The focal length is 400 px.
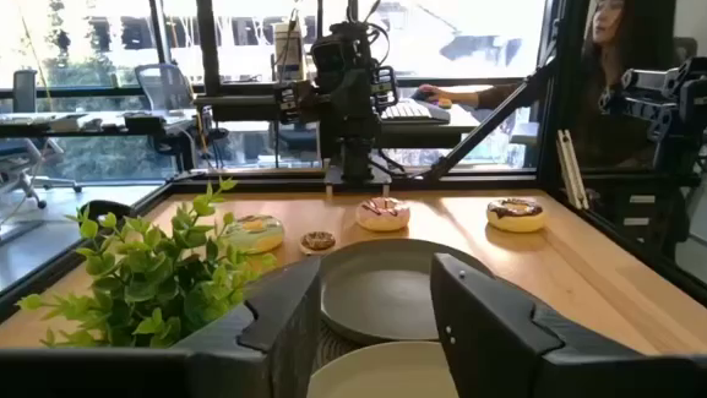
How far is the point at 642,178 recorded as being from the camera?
0.866 metres

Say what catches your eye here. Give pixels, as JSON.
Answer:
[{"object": "person", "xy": [616, 38]}]

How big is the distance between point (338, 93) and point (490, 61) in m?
3.063

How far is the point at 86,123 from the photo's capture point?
6.268 feet

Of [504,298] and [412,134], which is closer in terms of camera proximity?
[504,298]

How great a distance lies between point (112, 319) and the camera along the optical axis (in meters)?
0.213

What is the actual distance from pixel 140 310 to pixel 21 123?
230.8 cm

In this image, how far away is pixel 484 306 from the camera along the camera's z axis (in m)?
0.075

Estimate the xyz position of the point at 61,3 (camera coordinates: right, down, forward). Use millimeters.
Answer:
(-2230, -1498, 2954)

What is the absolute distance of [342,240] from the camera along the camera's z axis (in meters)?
0.581

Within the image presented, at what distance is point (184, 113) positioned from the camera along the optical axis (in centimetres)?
231.3

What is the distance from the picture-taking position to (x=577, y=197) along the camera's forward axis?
708 mm

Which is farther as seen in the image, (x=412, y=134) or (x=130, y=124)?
(x=130, y=124)

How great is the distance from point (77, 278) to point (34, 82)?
136.00 inches

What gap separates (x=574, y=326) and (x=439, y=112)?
1268mm

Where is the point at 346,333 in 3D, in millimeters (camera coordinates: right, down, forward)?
(-7, 123, 361)

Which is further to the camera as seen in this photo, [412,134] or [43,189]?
[43,189]

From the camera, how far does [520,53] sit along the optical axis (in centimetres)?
325.5
